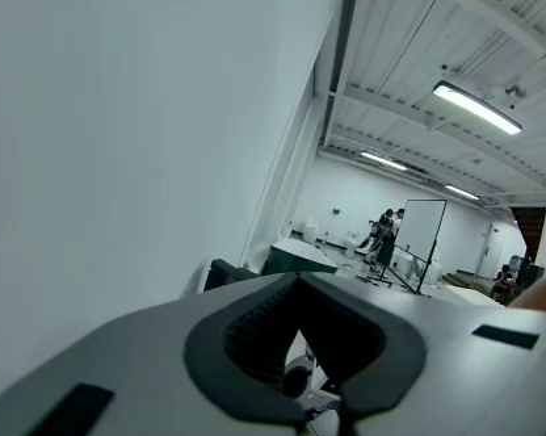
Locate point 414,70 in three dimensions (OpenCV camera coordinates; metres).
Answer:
(1.652, -1.686, 1.556)

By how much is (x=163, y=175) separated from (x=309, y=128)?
8.870ft

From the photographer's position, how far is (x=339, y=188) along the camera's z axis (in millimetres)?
4789

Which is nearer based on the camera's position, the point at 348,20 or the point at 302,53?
the point at 302,53

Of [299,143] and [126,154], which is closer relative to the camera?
[126,154]

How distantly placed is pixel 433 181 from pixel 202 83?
579.7 centimetres

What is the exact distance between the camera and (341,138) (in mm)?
3993

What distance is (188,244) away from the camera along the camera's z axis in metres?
0.45

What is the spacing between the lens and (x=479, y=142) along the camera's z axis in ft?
7.04

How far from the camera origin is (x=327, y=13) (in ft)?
2.36

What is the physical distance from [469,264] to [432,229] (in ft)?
14.13

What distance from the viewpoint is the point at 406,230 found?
3.20 meters

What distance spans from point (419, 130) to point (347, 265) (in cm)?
360.8

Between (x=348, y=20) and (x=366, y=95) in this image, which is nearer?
(x=348, y=20)

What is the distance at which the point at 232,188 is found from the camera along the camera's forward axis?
579 millimetres

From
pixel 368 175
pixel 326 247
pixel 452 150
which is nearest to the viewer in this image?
pixel 452 150

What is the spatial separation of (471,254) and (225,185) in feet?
23.92

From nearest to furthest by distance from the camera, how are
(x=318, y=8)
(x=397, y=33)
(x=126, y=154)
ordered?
1. (x=126, y=154)
2. (x=318, y=8)
3. (x=397, y=33)

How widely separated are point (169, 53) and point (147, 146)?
0.412ft

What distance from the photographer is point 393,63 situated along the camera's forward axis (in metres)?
1.62

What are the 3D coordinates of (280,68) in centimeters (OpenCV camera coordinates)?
(1.3, -48.1, 52.9)

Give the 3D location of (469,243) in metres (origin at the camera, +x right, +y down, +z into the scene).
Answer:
(5.699, 1.054, 4.322)

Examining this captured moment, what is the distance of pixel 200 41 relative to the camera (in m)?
0.21
